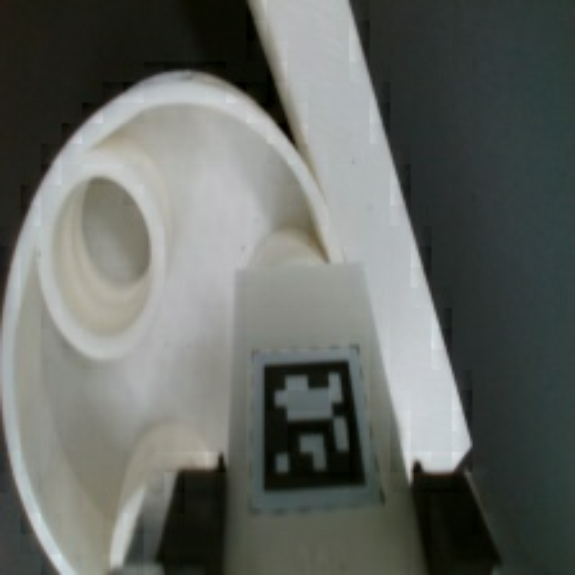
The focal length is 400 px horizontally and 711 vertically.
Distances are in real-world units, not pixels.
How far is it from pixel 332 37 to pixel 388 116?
0.046 meters

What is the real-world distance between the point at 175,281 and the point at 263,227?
0.031 m

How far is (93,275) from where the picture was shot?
0.129m

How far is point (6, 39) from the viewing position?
4.70 inches

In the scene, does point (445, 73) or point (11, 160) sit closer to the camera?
point (11, 160)

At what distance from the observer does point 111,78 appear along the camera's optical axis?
127mm

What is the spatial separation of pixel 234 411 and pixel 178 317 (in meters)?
0.066

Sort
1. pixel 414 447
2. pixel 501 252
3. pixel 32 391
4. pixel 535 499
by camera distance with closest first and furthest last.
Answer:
pixel 32 391 < pixel 414 447 < pixel 501 252 < pixel 535 499

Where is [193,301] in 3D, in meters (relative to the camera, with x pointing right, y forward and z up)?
(-0.033, 0.137, -0.004)

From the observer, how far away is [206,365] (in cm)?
14.2

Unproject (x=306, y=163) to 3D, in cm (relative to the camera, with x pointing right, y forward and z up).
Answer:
(0.4, 11.9, 2.0)

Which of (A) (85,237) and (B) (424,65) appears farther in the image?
(B) (424,65)

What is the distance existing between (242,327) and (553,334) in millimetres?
162

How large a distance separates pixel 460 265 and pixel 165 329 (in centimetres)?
11.6

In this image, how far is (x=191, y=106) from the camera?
0.123 m

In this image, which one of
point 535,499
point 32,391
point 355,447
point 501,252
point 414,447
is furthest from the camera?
point 535,499

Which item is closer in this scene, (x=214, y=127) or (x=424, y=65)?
(x=214, y=127)

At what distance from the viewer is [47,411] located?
0.131 m

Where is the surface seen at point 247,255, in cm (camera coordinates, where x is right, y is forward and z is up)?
(-1.5, 13.8, 0.5)

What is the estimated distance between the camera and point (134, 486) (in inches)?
5.02

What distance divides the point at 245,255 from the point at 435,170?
7.6 centimetres

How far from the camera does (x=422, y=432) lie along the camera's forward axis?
5.56 inches

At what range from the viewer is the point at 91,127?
0.102m
